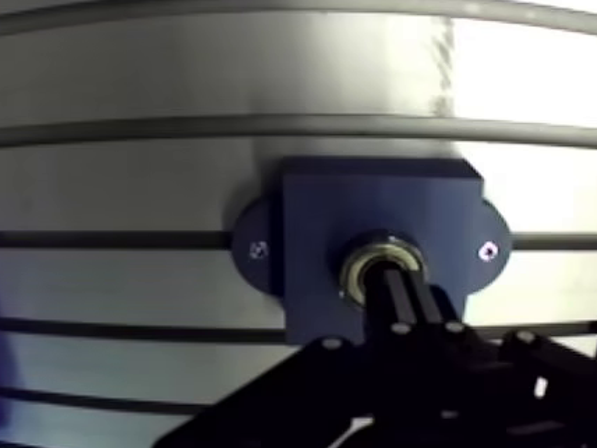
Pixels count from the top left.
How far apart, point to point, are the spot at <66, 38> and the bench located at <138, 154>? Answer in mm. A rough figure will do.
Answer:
58 mm
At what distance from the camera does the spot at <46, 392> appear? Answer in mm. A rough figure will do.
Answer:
275 mm
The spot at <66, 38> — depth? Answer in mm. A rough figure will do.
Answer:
193 mm
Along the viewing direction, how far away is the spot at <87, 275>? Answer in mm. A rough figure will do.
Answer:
237 mm
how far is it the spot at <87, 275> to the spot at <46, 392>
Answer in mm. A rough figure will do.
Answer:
95 mm
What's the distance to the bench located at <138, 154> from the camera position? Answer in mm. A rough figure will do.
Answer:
213 mm
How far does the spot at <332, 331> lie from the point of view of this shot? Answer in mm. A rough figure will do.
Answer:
216 mm
